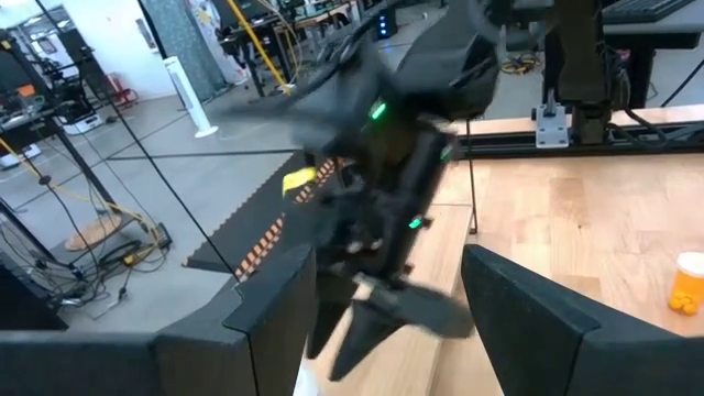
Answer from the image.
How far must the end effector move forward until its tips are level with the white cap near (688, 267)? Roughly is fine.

About 19 cm

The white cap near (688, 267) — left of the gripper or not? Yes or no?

No

